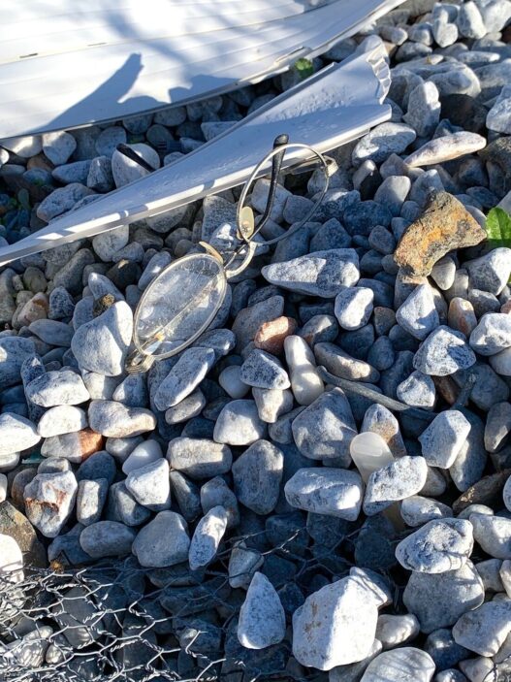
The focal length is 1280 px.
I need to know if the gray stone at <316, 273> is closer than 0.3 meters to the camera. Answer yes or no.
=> no
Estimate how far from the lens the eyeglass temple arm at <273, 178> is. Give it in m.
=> 0.579 meters
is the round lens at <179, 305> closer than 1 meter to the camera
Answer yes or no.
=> yes
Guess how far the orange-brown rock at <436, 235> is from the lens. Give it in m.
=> 0.560 meters
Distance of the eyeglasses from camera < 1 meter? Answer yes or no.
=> yes
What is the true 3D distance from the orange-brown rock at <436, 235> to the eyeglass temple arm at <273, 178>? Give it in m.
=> 0.079 meters
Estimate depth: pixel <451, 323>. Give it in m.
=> 0.549 meters
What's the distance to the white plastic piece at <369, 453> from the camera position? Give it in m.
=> 0.517 meters
